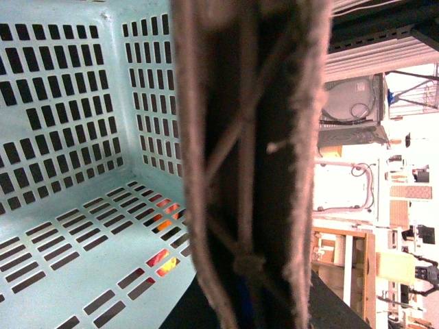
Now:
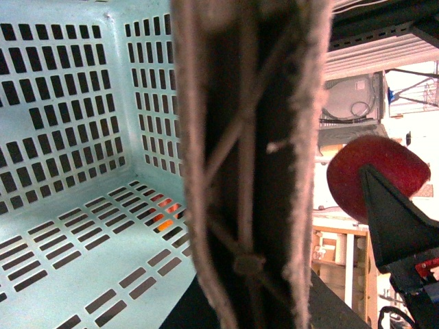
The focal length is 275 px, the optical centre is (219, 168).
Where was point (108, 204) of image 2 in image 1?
[106, 205]
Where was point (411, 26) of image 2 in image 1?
[412, 29]
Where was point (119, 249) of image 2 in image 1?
[117, 249]
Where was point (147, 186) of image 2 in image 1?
[146, 186]
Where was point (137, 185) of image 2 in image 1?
[135, 185]
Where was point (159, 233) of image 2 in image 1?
[158, 233]
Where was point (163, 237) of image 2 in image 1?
[162, 237]
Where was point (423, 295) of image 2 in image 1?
moved
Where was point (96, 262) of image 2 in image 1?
[97, 262]
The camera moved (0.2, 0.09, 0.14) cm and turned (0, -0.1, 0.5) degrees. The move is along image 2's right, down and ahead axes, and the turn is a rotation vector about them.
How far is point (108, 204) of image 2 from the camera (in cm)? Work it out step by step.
In image 1: (106, 205)
Lens distortion: small
Corrected for the turn = (106, 205) rotated by (0, 0.1, -0.5) degrees = (107, 206)
Parallax in y = 206 - 204 = 2 px, too small to triangulate
Depth by eye: about 31.3 cm
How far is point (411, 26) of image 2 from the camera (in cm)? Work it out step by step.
In image 1: (412, 29)
Lens distortion: small
Corrected for the turn = (412, 29) rotated by (0, 0.1, -0.5) degrees = (411, 27)
Parallax in y = 27 - 26 = 1 px, too small to triangulate
Depth by eye: about 60.6 cm
